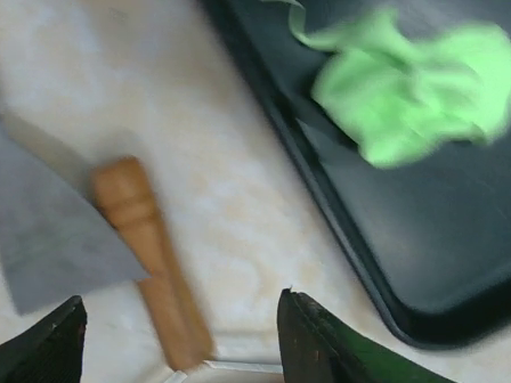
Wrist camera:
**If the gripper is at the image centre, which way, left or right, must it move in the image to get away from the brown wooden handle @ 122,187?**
right

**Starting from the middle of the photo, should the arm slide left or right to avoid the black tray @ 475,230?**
left

